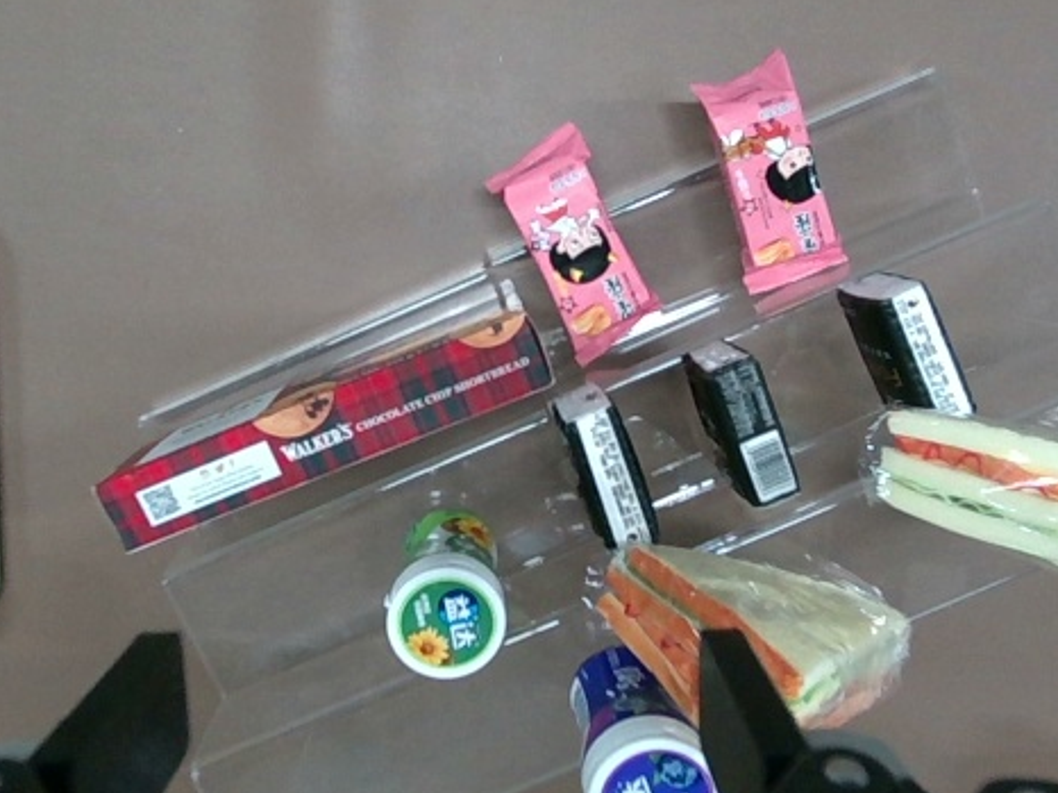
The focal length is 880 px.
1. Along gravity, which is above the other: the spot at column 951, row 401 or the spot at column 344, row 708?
spot at column 951, row 401
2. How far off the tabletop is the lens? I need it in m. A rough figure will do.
0.55
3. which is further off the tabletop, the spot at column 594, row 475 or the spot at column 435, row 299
spot at column 594, row 475
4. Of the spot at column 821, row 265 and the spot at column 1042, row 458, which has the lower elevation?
spot at column 821, row 265
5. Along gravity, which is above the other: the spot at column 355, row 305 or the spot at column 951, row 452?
spot at column 951, row 452
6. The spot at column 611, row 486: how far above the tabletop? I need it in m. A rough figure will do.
0.14
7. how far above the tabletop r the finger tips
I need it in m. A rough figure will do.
0.40
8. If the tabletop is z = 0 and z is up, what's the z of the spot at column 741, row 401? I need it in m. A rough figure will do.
0.14
